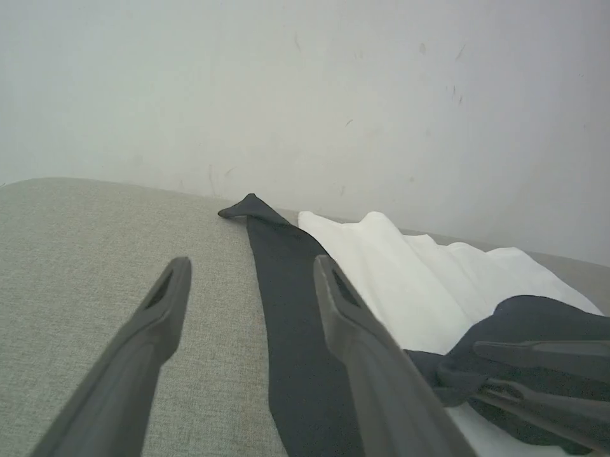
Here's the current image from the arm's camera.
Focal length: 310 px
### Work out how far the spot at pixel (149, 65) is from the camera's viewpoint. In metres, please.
I'd say 0.491 metres.

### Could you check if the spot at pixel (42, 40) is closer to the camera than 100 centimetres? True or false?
true

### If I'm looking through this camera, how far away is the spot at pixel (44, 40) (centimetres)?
The spot at pixel (44, 40) sits about 45.5 centimetres away.

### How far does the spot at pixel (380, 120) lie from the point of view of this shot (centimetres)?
Estimated at 57.9 centimetres.

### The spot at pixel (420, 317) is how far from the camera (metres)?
That's 0.307 metres.

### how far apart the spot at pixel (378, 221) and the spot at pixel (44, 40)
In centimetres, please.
The distance is about 61.6 centimetres.

